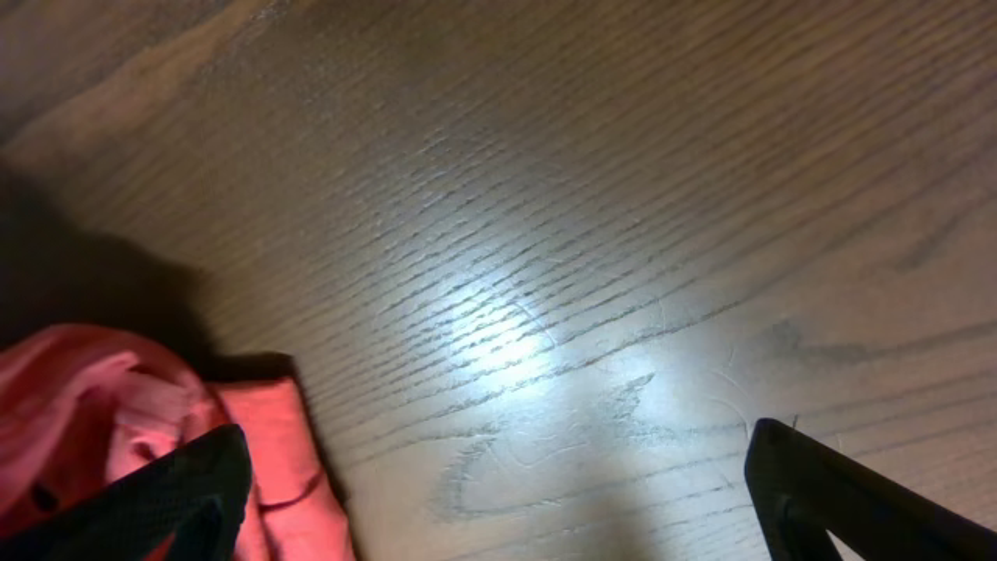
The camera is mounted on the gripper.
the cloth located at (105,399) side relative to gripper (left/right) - left
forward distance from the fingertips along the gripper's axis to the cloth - 8 centimeters
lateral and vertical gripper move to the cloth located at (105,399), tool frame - left by 15 centimeters / down by 5 centimeters
